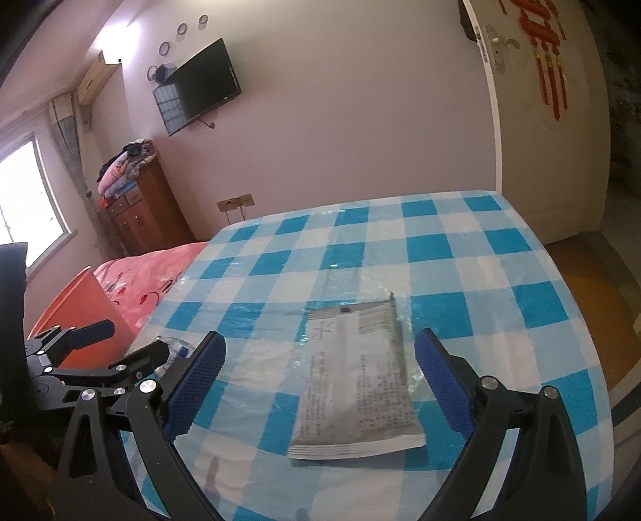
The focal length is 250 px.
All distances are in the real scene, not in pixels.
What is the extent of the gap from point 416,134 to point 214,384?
138.3 cm

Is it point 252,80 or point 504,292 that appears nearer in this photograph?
point 504,292

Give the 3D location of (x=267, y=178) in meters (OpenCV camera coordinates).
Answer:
(-0.374, -0.584, 1.553)

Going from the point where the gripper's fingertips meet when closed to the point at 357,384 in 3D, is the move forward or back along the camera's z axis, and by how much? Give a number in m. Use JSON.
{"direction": "forward", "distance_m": 0.032}

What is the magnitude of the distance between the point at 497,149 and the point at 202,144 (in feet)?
5.897

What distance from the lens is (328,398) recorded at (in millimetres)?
162

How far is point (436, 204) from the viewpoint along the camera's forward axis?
0.374m

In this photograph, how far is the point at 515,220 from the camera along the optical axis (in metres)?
0.283

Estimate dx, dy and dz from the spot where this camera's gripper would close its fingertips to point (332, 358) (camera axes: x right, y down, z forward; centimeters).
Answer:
(0.7, 3.8, 6.0)

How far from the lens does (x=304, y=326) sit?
0.833 feet

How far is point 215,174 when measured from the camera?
1.626 m

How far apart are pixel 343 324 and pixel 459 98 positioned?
135.5cm

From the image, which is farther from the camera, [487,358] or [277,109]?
[277,109]

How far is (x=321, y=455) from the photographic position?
5.41 inches

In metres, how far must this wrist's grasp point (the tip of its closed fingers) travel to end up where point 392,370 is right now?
0.066

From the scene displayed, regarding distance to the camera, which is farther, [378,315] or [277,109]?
[277,109]

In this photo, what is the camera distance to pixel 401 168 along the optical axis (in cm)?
128.1

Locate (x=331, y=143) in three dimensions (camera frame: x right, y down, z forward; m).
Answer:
(0.047, -0.707, 1.299)

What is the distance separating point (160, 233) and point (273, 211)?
3.389 feet

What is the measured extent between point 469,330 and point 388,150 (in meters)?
1.284

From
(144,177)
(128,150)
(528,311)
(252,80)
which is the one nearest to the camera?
(528,311)

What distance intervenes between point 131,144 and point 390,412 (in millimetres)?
2282

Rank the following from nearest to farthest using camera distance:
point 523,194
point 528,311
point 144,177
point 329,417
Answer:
point 329,417 < point 528,311 < point 523,194 < point 144,177

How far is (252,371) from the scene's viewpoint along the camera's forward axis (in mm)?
222

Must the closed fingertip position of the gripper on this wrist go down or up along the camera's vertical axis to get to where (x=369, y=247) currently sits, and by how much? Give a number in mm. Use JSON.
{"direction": "up", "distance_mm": 62}

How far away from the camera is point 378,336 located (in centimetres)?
18.4

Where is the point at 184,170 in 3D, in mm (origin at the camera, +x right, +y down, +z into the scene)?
(-1124, -778, 1664)
